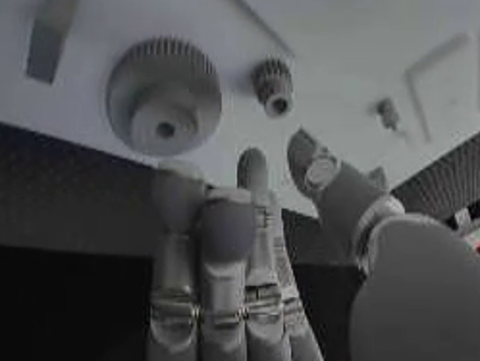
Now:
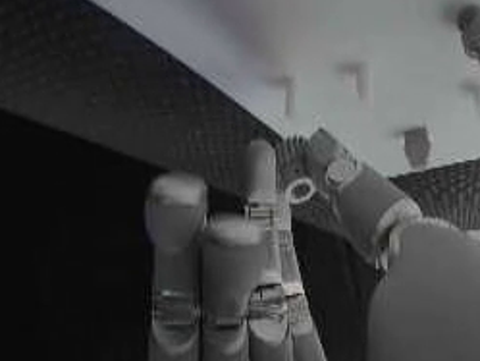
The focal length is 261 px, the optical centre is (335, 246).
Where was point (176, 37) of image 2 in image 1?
[220, 177]
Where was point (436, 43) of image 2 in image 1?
[369, 124]
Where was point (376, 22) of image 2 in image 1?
[333, 131]
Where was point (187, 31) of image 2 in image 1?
[228, 172]
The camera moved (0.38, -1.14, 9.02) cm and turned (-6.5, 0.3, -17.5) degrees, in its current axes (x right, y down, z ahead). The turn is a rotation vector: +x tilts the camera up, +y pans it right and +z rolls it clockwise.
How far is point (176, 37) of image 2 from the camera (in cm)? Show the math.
In image 1: (220, 177)
Lens distortion: too large to triangulate
Depth by eye ≈ 9.4 cm
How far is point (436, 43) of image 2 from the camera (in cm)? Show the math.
In image 1: (369, 124)
Lens distortion: too large to triangulate
Depth by eye ≈ 11.0 cm
